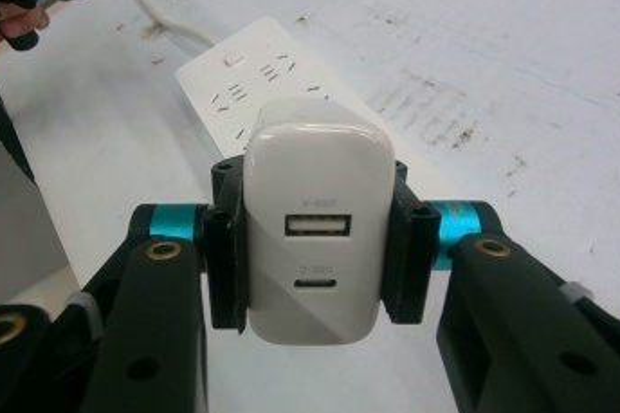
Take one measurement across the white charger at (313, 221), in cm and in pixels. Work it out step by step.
Real size ≈ 3.3 cm
Opposite edges: (247, 221), (386, 221)
Size in the image = 386 − 247 = 139 px
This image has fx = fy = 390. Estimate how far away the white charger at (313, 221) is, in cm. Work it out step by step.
Depth = focal length × real size / size in the image = 390 × 3.3 / 139 = 9.3 cm
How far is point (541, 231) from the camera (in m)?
0.19
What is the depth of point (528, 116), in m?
0.23
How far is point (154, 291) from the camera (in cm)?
6.5
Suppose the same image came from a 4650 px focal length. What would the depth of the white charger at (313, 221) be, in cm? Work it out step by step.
Depth = focal length × real size / size in the image = 4650 × 3.3 / 139 = 110.4 cm
